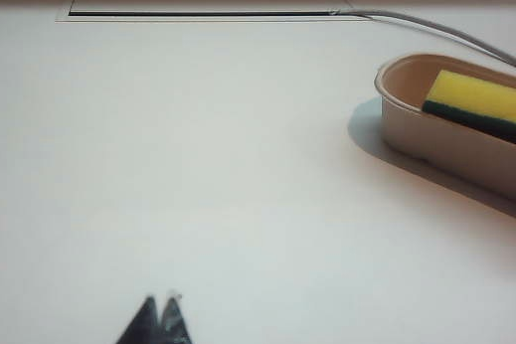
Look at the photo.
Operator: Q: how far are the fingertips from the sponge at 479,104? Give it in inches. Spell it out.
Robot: eleven inches
